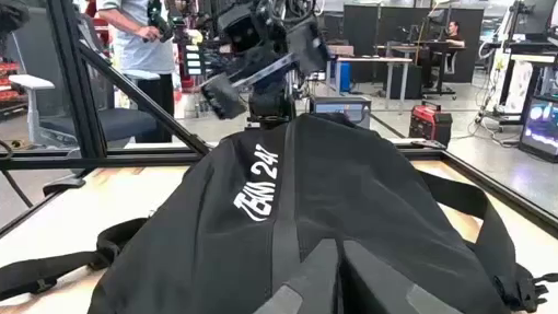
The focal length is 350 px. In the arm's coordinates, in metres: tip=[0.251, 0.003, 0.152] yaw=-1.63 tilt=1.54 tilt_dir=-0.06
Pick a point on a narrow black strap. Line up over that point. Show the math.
Narrow black strap: pixel (25, 277)
Where the gripper would land: below the picture
Gap right in the picture ≈ -0.290 m
Gap up in the picture ≈ 0.196 m
Picture right, in the arm's axes = (cos(yaw), sin(yaw)) = (cos(-1.63), sin(-1.63)) = (-0.059, -0.998)
Picture up, in the arm's axes = (-sin(yaw), cos(yaw)) = (0.998, -0.059)
Move = gap right × picture right + gap up × picture up = -0.290 × (-0.059, -0.998) + 0.196 × (0.998, -0.059) = (0.213, 0.278) m
Goal = tip + move = (0.251, 0.003) + (0.213, 0.278) = (0.464, 0.281) m
Distance to move = √(0.213² + 0.278²) = 0.350 m
Lined up before moving (within 0.02 m)? 0.350 ≥ 0.02, so no
